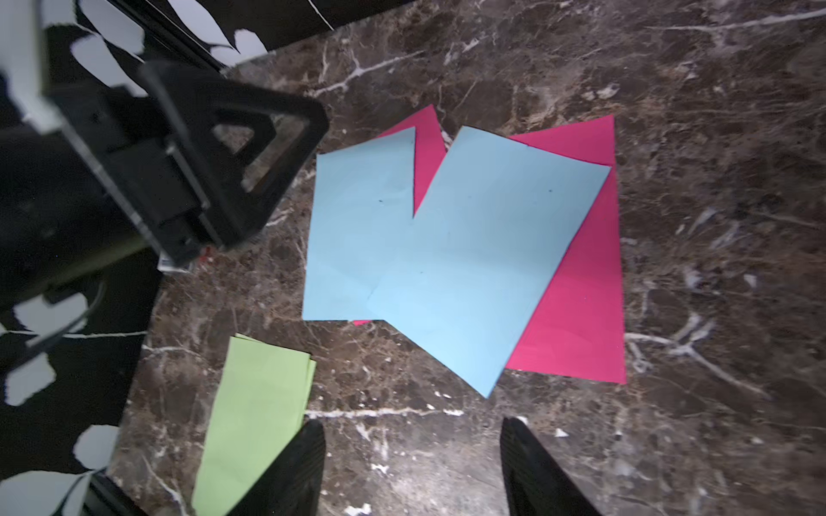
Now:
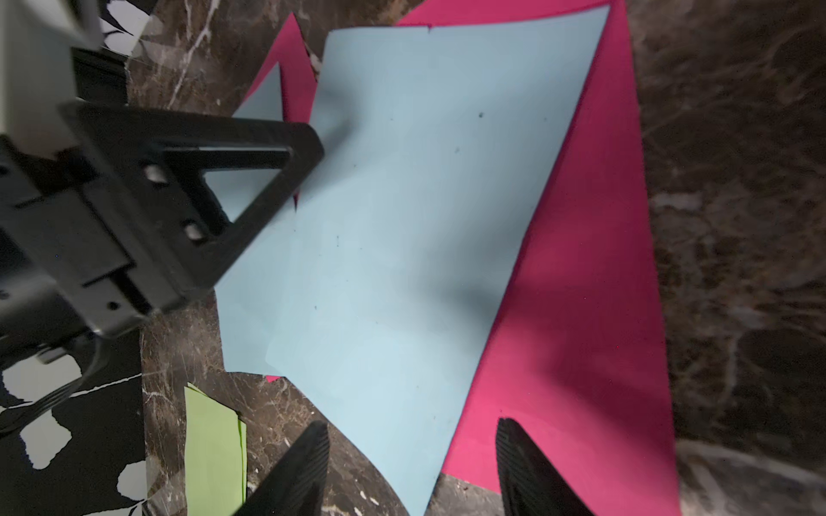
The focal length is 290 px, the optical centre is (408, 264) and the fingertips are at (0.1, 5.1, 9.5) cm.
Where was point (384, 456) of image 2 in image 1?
[461, 362]
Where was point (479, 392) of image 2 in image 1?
[535, 320]
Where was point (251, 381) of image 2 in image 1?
[333, 326]
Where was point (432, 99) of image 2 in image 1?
[522, 177]
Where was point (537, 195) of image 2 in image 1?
[573, 232]
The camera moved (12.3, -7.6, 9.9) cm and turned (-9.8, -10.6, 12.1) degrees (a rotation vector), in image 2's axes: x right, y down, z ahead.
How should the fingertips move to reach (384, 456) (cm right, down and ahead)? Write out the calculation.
Same point in image 1: (461, 362)
Lens distortion: small
With the camera's turn undone = (461, 362) rotated by (9.8, 10.6, -12.1) degrees = (530, 294)
Shift in y = 294 - 456 = -162 px
Pixels from centre = 294 - 264 = 30 px
Depth = (focal length * move down - pixels from centre * move ahead) / shift = (290 * (-7.6) - 30 * 9.9) / (-162) = (-2204 - 297) / (-162) = -2501 / (-162) = 15.4 cm
Right of the camera ≈ -1.2 cm
Down from the camera ≈ 9.5 cm
Offset = (right, down, depth) - fingertips = (-1.2, 9.5, 15.4) - (0.1, 5.1, 9.5) = (-1.3, 4.4, 5.9) cm
Would the fingertips close on that exact spot? no
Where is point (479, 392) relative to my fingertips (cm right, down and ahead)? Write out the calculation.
Same point in image 1: (535, 320)
Lens distortion: small
With the camera's turn undone = (535, 320) rotated by (9.8, 10.6, -12.1) degrees = (608, 237)
Shift in y = 237 - 392 = -155 px
Pixels from centre = 237 - 264 = -27 px
Depth = (focal length * move down - pixels from centre * move ahead) / shift = (290 * (-7.6) - (-27) * 9.9) / (-155) = (-2204 - (-267.3)) / (-155) = -1936.7 / (-155) = 12.5 cm
Right of the camera ≈ 3.1 cm
Down from the camera ≈ 5.1 cm
Offset = (right, down, depth) - fingertips = (3.1, 5.1, 12.5) - (0.1, 5.1, 9.5) = (3.0, 0.0, 3.0) cm
Would the fingertips close on that exact spot? no
